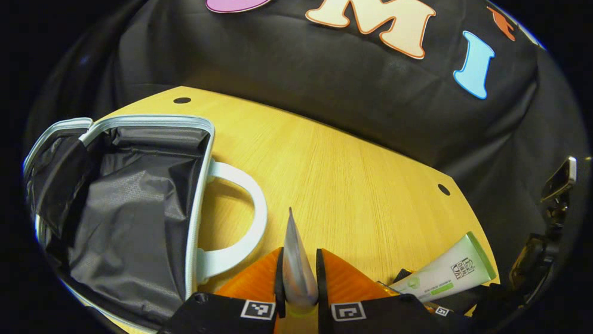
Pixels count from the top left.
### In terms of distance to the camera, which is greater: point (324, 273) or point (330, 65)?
point (330, 65)

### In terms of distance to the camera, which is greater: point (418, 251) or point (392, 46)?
point (392, 46)

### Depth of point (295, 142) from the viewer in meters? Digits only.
0.421

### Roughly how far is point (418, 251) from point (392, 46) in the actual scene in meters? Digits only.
0.528

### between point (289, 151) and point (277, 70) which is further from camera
point (277, 70)

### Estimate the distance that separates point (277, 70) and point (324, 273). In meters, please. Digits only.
0.545

